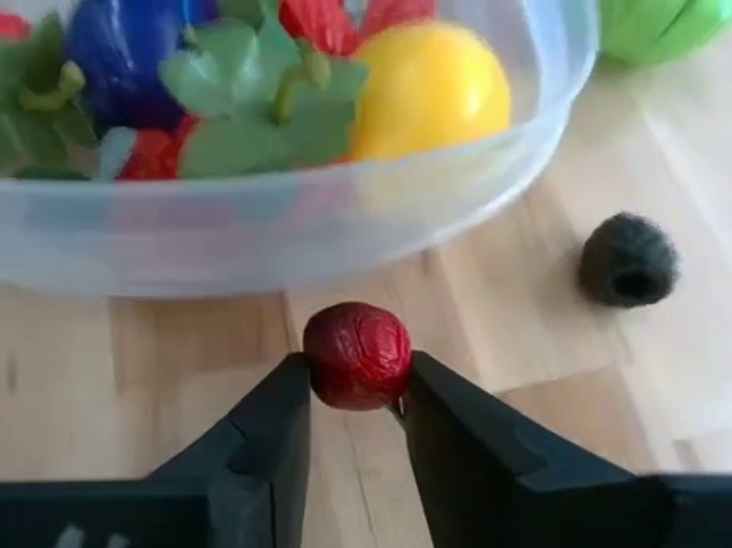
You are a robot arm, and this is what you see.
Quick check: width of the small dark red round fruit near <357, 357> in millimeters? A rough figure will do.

~21 millimeters

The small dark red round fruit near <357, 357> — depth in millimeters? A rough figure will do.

~99 millimeters

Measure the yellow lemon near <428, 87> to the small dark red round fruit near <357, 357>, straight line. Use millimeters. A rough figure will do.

~57 millimeters

